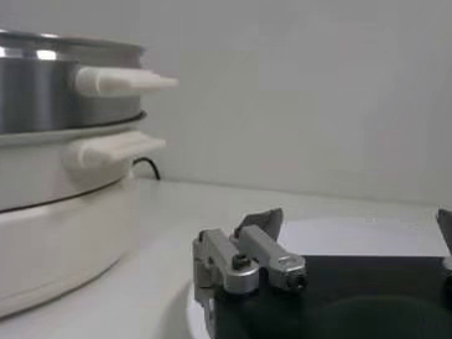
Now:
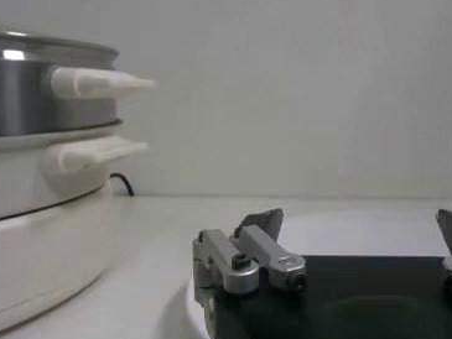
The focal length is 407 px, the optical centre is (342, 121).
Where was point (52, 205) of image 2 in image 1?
[72, 196]
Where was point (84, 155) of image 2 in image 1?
[103, 152]
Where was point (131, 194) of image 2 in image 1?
[158, 178]
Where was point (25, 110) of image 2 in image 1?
[52, 107]
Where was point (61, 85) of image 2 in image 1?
[84, 85]
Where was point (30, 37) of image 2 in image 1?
[58, 39]
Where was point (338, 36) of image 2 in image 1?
[367, 37]
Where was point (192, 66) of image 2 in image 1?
[221, 58]
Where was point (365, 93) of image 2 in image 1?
[390, 96]
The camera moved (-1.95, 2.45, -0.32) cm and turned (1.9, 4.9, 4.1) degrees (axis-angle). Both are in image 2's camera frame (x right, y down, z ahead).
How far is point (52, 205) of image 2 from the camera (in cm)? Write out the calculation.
Match in image 1: (72, 196)
Lens distortion: small
With the camera's turn undone = (72, 196) rotated by (-1.9, -4.9, -4.1) degrees = (24, 237)
Shift in y = 237 - 205 = 32 px
Pixels from centre = 237 - 121 = 116 px
Depth = (focal length · move down - pixels from centre · move ahead) / shift = (407 · 2.45 - 116 · (-0.32)) / 32 = (997.15 - (-37.12)) / 32 = 1034.27 / 32 = 32.3 cm
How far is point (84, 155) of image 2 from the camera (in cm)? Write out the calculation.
Match in image 1: (103, 152)
Lens distortion: small
With the camera's turn undone = (103, 152) rotated by (-1.9, -4.9, -4.1) degrees = (56, 187)
Shift in y = 187 - 155 = 32 px
Pixels from centre = 187 - 121 = 66 px
Depth = (focal length · move down - pixels from centre · move ahead) / shift = (407 · 2.45 - 66 · (-0.32)) / 32 = (997.15 - (-21.12)) / 32 = 1018.27 / 32 = 31.8 cm
